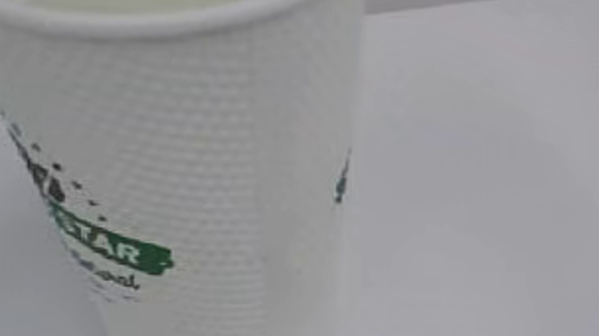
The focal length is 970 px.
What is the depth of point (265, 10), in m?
0.162
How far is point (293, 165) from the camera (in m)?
0.195
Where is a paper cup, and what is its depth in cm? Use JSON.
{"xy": [171, 101], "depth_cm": 16.9}
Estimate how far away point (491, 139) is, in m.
0.329
